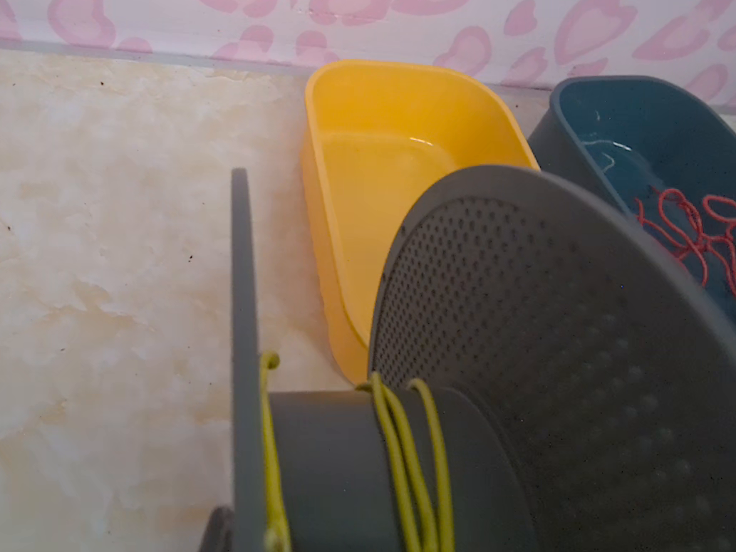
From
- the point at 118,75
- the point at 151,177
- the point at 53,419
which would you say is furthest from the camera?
the point at 118,75

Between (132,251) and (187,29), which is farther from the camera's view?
(187,29)

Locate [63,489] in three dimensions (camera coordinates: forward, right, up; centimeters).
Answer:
(22.3, -15.9, -10.6)

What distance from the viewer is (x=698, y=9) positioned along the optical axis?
22.20 inches

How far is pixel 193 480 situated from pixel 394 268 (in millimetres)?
167

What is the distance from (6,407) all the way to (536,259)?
0.270 metres

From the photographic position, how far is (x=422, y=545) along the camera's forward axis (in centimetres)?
10.8

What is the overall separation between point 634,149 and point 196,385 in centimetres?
46.5

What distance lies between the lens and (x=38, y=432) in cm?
23.0

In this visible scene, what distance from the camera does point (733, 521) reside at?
0.077 m

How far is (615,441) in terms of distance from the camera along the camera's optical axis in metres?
0.094

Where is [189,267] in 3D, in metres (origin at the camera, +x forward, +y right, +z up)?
(0.311, -0.123, 0.005)

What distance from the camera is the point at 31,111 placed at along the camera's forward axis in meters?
0.323

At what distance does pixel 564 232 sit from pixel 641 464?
3.9 centimetres

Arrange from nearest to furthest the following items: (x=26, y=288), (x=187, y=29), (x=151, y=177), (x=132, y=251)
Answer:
(x=26, y=288)
(x=132, y=251)
(x=151, y=177)
(x=187, y=29)

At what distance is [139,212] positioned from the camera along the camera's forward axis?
0.316 m

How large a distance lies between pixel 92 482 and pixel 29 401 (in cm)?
5.7

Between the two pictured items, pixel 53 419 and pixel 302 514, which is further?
pixel 53 419

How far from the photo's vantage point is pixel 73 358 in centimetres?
25.4

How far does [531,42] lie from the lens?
0.541 metres

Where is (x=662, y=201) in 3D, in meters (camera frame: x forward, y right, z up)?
(0.513, 0.253, 0.064)

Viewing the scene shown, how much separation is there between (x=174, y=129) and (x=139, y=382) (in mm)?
201

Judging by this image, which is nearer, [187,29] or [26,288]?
[26,288]
